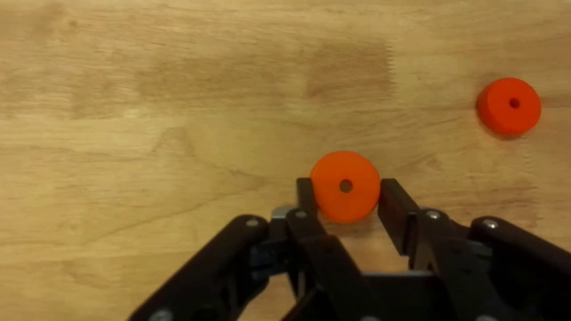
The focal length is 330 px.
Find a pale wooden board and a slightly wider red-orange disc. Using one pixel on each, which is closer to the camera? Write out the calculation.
Pale wooden board: at (179, 101), depth ≈ 19.3 cm
Slightly wider red-orange disc: at (344, 170), depth ≈ 16.3 cm
Compare the depths: 16.3 < 19.3
Closer to the camera: slightly wider red-orange disc
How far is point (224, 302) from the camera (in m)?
0.094
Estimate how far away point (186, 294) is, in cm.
8.5
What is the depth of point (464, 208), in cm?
19.5
